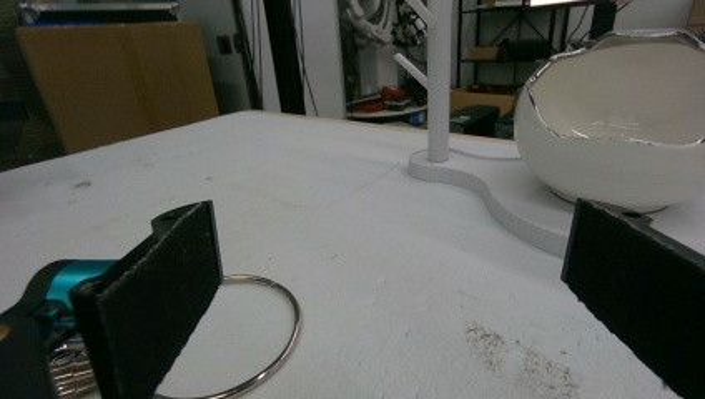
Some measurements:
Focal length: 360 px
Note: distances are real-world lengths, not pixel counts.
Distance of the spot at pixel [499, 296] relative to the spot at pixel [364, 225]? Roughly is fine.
0.1 meters
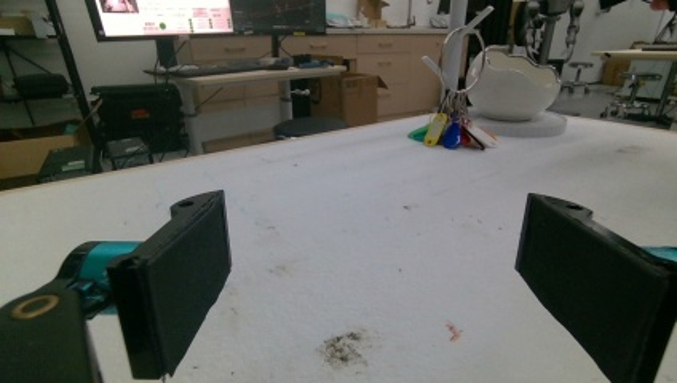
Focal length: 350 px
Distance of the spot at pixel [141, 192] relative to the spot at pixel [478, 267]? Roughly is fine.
0.3 meters
